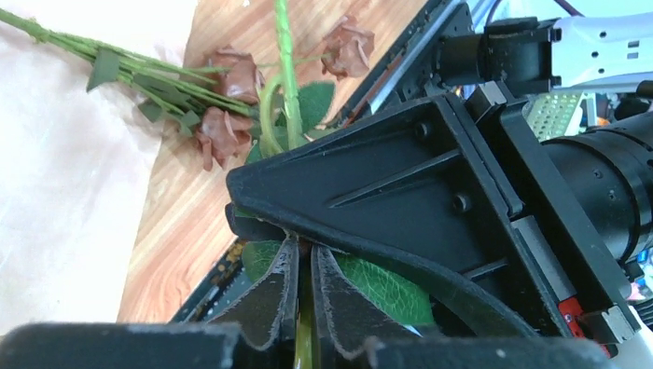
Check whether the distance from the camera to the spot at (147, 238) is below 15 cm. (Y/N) N
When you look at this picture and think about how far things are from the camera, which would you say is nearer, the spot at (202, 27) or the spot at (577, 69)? The spot at (202, 27)
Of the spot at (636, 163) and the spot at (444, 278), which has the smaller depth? The spot at (444, 278)
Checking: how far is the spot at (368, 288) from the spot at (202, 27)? 24.8 cm
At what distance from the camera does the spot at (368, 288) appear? 13.6 cm
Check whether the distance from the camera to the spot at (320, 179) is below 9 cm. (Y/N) N
